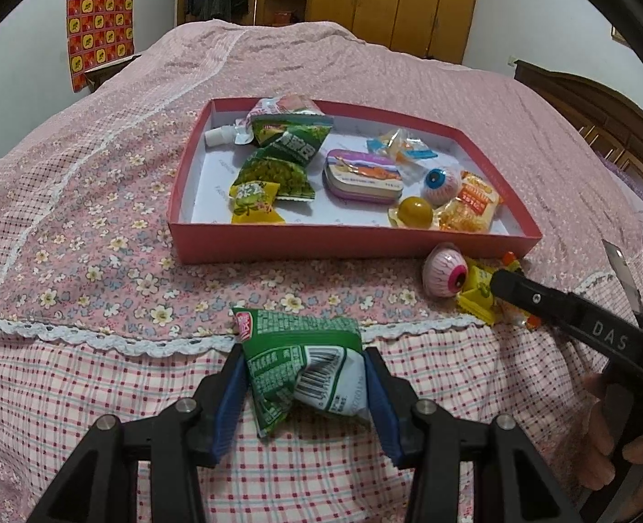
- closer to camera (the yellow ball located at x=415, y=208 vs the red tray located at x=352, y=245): The red tray.
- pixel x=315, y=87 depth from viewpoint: 0.481 m.
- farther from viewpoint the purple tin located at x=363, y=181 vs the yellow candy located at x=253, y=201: The purple tin.
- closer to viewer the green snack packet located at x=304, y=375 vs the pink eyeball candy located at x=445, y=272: The green snack packet.
